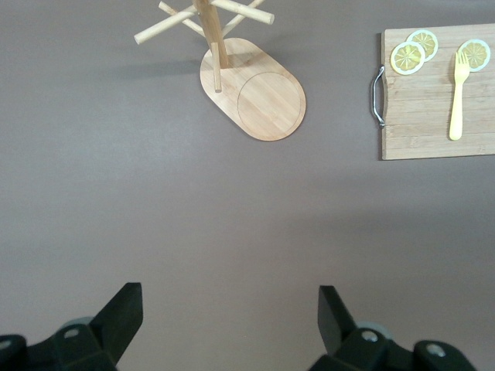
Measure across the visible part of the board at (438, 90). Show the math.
Actual size ≈ 23.7 cm
Edges: (438, 27), (439, 157)
Size in pixels = √((439 - 438)² + (157 - 27)²) = 130 px
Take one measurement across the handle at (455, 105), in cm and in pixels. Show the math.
Actual size ≈ 10.2 cm
Edges: (455, 84), (455, 140)
Size in pixels = 140 - 84 = 56 px
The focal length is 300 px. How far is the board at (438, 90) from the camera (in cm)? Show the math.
Distance from the camera = focal length · actual size / size in pixels = 300 · 23.7 / 130 = 54.7 cm
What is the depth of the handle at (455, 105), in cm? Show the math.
Distance from the camera = focal length · actual size / size in pixels = 300 · 10.2 / 56 = 54.6 cm
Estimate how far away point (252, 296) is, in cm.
61.2
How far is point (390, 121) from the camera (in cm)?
56.1
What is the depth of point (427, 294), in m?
0.613
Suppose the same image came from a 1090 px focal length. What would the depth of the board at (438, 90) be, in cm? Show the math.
Distance from the camera = focal length · actual size / size in pixels = 1090 · 23.7 / 130 = 198.7 cm
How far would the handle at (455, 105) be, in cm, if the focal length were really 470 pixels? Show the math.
Distance from the camera = focal length · actual size / size in pixels = 470 · 10.2 / 56 = 85.6 cm
